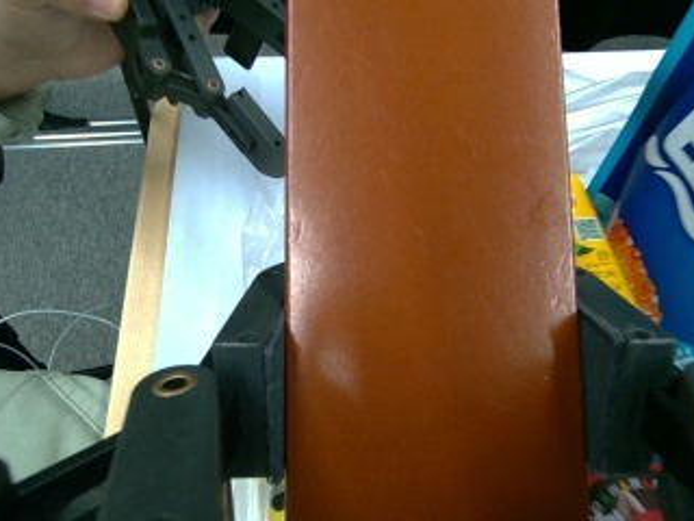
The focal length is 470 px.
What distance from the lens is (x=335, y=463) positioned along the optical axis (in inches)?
3.00

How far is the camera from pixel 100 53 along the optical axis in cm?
25.8

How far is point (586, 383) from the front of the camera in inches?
2.95

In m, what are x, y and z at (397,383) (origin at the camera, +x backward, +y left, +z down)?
(-0.077, -0.008, 0.020)

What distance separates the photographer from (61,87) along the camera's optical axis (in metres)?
1.325

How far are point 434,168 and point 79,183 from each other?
126.2 centimetres

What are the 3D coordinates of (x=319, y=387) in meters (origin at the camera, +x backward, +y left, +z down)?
(-0.077, 0.004, 0.021)

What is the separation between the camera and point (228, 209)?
296 millimetres

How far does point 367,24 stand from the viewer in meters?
0.083

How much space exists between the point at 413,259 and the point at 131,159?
49.48 inches

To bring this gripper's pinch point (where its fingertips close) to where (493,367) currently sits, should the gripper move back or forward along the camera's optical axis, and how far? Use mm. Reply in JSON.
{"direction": "back", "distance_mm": 35}

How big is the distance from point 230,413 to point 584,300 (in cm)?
6.1

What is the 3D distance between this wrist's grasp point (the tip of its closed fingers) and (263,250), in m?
0.184

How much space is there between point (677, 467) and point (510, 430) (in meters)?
0.023

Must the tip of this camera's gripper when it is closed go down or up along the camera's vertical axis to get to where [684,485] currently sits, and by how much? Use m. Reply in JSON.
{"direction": "down", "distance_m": 0.022}

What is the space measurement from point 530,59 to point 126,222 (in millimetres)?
1147

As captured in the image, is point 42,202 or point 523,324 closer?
point 523,324

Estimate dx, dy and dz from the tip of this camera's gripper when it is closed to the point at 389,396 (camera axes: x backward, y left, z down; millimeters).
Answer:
(35, 9, 14)

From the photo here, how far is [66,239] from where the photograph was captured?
42.36 inches

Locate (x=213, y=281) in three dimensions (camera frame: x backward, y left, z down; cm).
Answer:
(-27.2, 7.5, 1.2)

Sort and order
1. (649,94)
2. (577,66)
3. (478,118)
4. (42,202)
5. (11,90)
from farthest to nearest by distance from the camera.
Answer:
(42,202), (577,66), (11,90), (649,94), (478,118)

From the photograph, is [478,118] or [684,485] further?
[478,118]

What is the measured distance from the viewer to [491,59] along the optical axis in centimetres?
8.2

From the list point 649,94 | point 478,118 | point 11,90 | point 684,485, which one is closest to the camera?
point 684,485

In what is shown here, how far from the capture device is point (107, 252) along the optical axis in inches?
41.67

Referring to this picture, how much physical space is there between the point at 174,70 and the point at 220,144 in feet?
0.371
